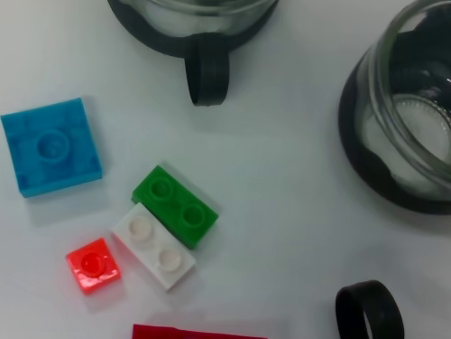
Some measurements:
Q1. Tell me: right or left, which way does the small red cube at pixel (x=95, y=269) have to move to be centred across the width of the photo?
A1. right

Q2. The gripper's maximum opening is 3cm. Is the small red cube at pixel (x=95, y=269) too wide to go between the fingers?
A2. no

